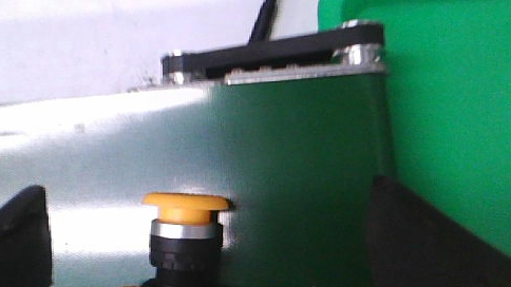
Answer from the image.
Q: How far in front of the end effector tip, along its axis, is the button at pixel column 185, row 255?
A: About 8.2 centimeters
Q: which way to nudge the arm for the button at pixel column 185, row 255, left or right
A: Left
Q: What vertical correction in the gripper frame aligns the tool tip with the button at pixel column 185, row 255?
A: Down 7.6 centimeters
